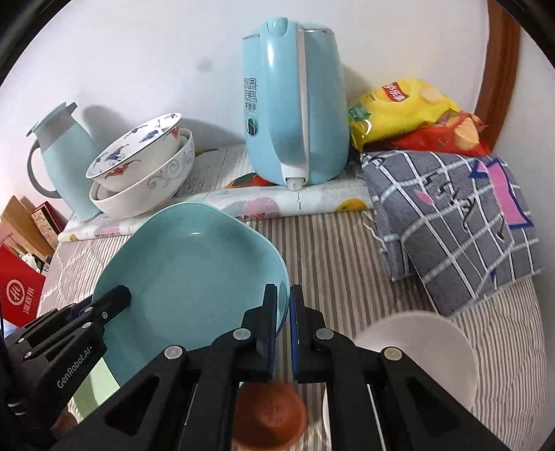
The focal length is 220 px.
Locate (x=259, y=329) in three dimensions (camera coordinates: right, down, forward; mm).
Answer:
(-7, 41, 79)

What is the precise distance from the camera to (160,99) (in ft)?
1.016

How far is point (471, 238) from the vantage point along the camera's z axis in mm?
172

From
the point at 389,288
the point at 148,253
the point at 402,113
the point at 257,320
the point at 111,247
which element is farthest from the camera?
the point at 111,247

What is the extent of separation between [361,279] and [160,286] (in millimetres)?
187

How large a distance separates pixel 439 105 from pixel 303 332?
33.2cm

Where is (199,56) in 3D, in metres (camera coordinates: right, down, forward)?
(-0.127, -0.276, 0.261)

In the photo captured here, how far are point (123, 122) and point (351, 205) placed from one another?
1.465ft

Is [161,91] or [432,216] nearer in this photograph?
[432,216]

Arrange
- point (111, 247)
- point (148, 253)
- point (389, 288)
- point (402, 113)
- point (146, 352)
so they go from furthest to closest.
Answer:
point (111, 247), point (402, 113), point (389, 288), point (148, 253), point (146, 352)

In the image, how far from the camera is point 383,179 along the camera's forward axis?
19.5 cm

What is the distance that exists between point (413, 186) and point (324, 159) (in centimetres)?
10.9

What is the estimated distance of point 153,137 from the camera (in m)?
0.341

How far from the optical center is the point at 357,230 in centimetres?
24.2

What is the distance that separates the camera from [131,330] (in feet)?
0.423

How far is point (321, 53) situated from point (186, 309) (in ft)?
0.865

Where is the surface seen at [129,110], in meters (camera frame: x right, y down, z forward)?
(-0.288, -0.226, 0.310)

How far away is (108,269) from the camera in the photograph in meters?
0.137

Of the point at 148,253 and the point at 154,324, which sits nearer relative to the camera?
the point at 154,324

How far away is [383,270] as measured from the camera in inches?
8.21

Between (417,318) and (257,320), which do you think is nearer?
(257,320)

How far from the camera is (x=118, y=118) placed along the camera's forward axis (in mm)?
317
